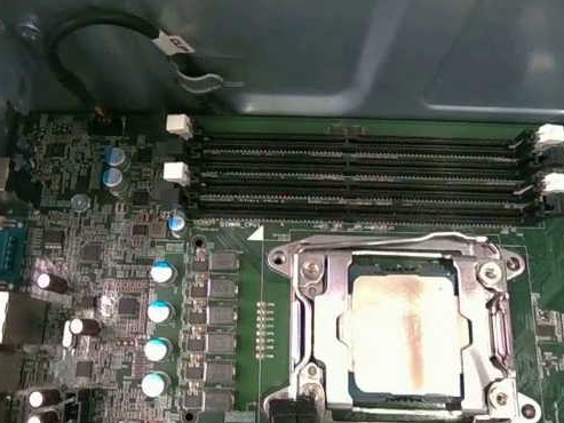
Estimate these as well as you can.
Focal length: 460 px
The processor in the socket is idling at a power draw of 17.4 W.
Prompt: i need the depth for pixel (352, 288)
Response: 17.3 cm

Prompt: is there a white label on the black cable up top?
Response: Yes, the black cable has a white label on it.

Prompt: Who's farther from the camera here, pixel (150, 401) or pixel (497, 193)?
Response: pixel (497, 193)

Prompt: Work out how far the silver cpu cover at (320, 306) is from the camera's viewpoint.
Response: 17.0 cm

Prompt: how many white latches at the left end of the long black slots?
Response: Two

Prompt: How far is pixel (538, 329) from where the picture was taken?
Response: 17.7 cm

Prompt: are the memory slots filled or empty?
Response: Empty

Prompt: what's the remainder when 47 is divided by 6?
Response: The remainder is 5.

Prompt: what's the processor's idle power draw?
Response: The processor is drawing 17.4 W at idle.

